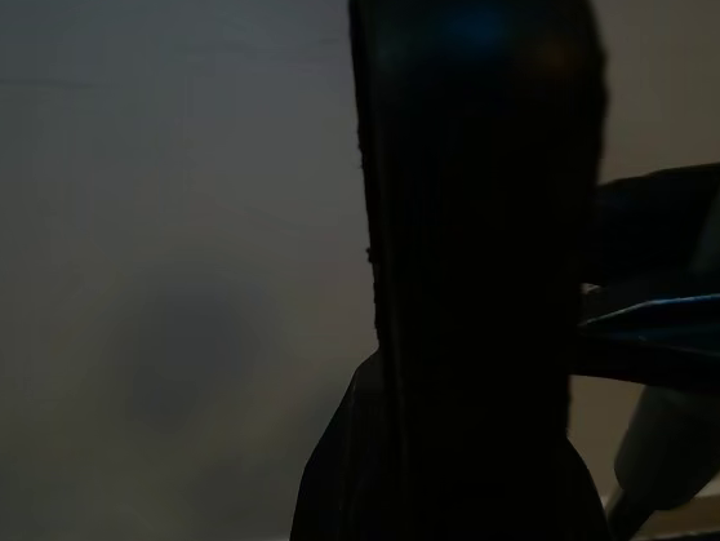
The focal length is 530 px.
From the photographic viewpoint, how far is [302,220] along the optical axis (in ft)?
1.28

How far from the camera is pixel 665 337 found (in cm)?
7.1

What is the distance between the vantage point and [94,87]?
331 millimetres

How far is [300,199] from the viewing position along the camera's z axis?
37.9 cm

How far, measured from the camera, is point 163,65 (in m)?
0.32

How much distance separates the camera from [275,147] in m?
0.36

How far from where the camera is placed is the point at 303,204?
1.252 feet

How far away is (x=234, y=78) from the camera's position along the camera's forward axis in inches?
12.92

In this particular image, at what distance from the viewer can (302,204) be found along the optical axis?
1.252 ft
